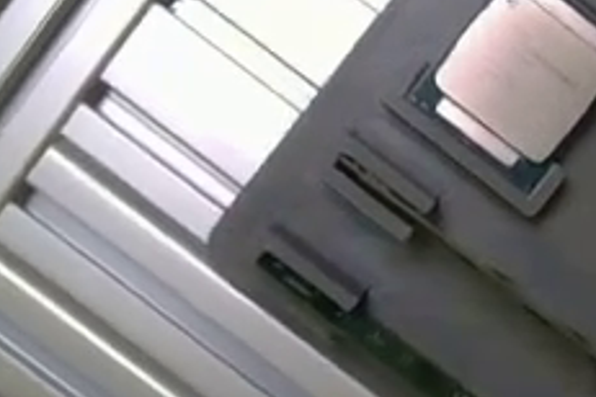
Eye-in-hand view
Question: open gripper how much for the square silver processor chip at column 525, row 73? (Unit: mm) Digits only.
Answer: 42

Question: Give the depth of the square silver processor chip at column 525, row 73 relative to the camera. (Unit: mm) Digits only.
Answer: 298

